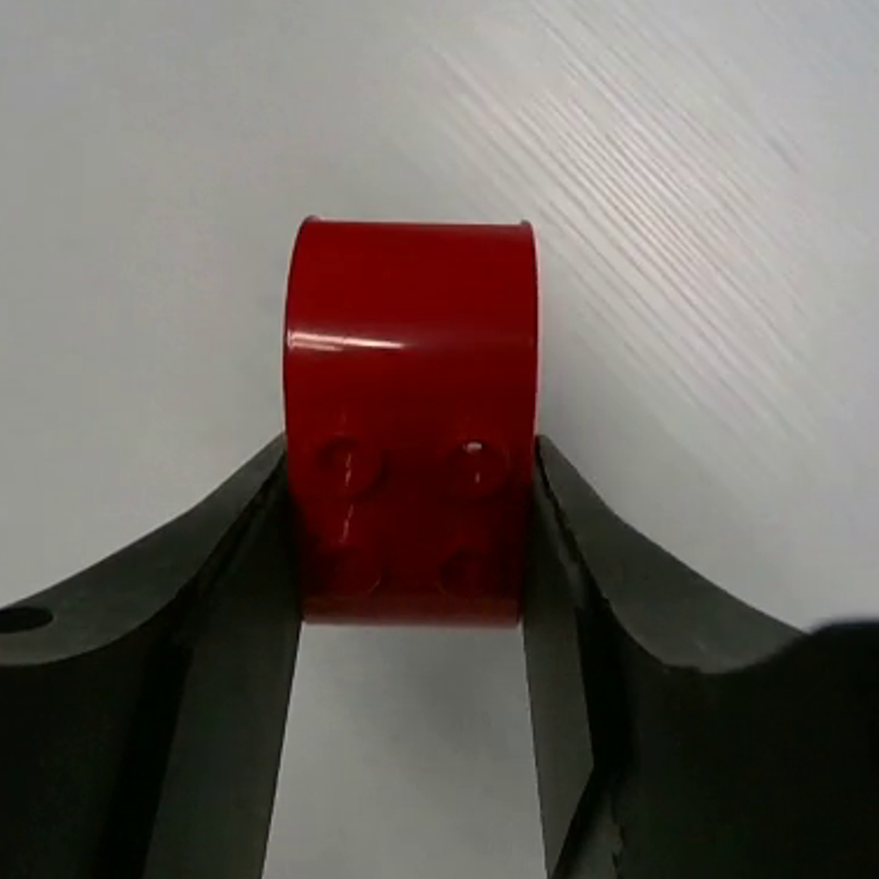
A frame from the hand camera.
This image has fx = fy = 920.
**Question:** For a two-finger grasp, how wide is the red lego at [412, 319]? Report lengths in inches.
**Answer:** 1.3 in

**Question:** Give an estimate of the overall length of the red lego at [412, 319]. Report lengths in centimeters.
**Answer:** 5.5 cm

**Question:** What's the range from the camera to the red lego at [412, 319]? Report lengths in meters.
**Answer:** 0.116 m

